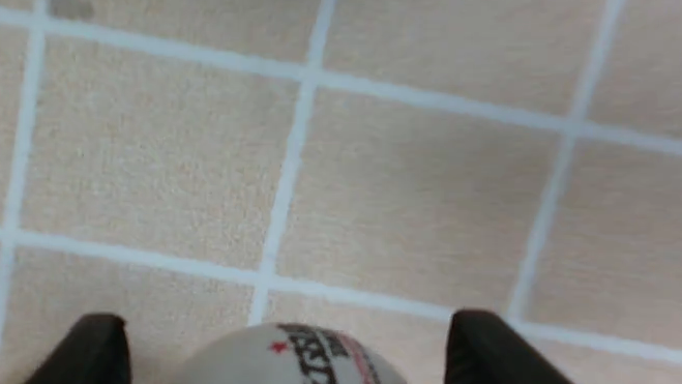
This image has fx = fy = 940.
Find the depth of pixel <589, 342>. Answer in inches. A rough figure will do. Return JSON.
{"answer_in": 7}
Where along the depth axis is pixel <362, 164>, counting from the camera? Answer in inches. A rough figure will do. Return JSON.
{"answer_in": 7}
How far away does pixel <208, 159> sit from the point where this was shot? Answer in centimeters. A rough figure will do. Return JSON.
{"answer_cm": 16}
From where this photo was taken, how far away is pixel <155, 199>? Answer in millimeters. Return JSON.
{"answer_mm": 165}
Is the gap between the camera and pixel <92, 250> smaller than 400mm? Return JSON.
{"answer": true}
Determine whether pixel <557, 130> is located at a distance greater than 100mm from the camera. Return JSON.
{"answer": true}
